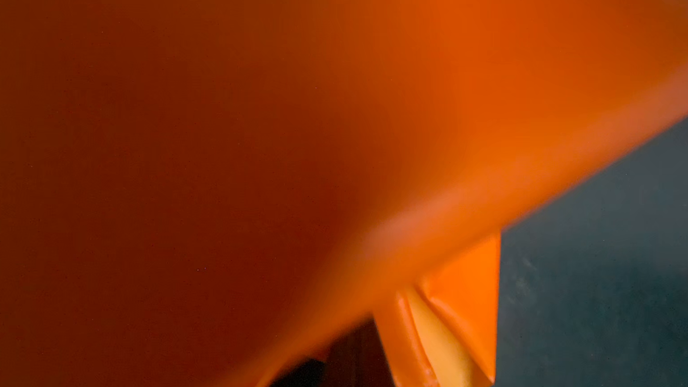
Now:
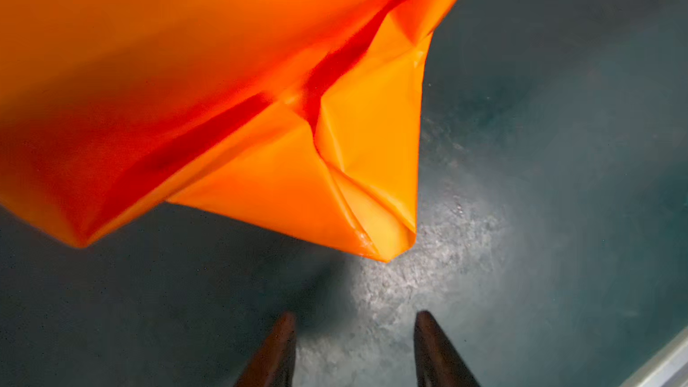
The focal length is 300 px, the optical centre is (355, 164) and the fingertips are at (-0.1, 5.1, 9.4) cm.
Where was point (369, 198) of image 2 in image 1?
[441, 323]
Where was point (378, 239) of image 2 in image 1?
[443, 376]
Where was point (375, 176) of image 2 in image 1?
[454, 299]
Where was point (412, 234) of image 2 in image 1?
[481, 376]
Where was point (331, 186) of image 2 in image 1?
[405, 308]
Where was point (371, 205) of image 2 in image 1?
[441, 332]
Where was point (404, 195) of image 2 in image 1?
[481, 327]
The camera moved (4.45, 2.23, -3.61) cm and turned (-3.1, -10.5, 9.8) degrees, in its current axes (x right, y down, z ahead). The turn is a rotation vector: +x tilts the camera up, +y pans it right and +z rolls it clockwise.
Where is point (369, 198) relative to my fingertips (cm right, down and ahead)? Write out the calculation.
Same point in image 1: (441, 323)
Lens distortion: small
Without the rotation = (441, 323) rotated by (3.1, 10.5, -9.8) degrees = (528, 292)
Disparity in x = 528 − 369 = 159 px
Pixels from centre = 528 − 355 = 173 px
Depth = (focal length × move right − pixels from centre × move ahead) ÷ disparity = (300 × 4.45 − 173 × (-3.61)) ÷ 159 = (1335 − (-624.53)) ÷ 159 = 1959.53 ÷ 159 = 12.3 cm
Right of the camera = (x − centre x) × depth ÷ focal length = (369 − 355) × 12.3 ÷ 300 = 0.6 cm
Down from the camera = (y − centre y) × depth ÷ focal length = (198 − 164) × 12.3 ÷ 300 = 1.4 cm
Offset = (right, down, depth) − fingertips = (0.6, 1.4, 12.3) − (-0.1, 5.1, 9.4) = (0.7, -3.7, 2.9) cm
Between the fingers? no
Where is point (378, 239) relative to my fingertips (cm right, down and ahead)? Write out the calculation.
Same point in image 1: (443, 376)
Lens distortion: small
Without the rotation = (443, 376) rotated by (3.1, 10.5, -9.8) degrees = (539, 346)
Disparity in x = 539 − 378 = 161 px
Pixels from centre = 539 − 355 = 184 px
Depth = (focal length × move right − pixels from centre × move ahead) ÷ disparity = (300 × 4.45 − 184 × (-3.61)) ÷ 161 = (1335 − (-664.24)) ÷ 161 = 1999.24 ÷ 161 = 12.4 cm
Right of the camera ≈ 1.0 cm
Down from the camera ≈ 2.9 cm
Offset = (right, down, depth) − fingertips = (1.0, 2.9, 12.4) − (-0.1, 5.1, 9.4) = (1.1, -2.2, 3.0) cm
Between the fingers? no
